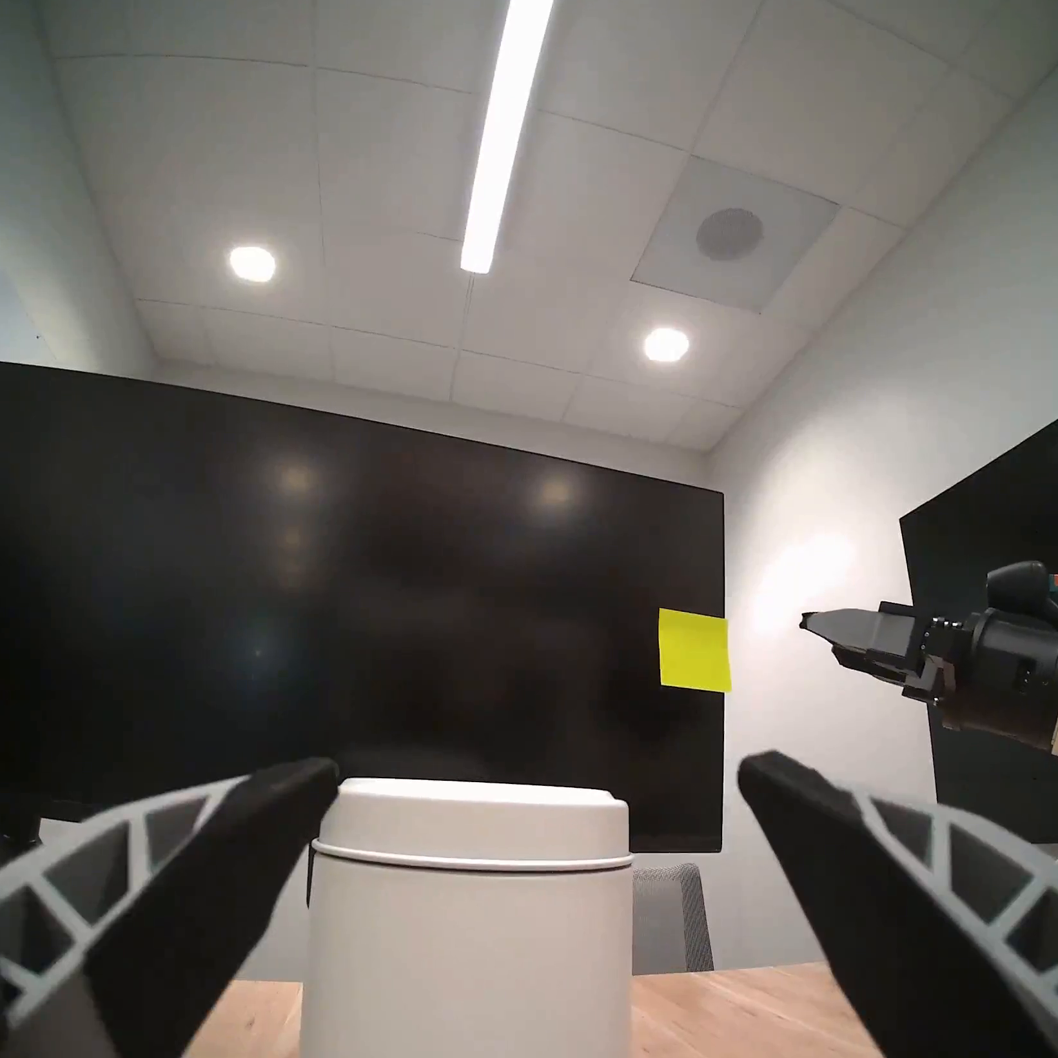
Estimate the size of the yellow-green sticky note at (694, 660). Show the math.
Real size ≈ 7.2 cm
Endpoints: (694, 614), (694, 688)
Size in pixels = 688 - 614 = 74 px
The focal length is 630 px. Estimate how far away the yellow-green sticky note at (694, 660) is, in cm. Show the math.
Distance = focal length * real size / size in pixels = 630 * 7.2 / 74 = 61.3 cm
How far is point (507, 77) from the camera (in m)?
1.585
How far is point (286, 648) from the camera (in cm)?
48.8
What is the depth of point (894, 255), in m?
2.136
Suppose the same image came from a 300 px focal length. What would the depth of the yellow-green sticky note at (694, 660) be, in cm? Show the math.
Distance = focal length * real size / size in pixels = 300 * 7.2 / 74 = 29.2 cm
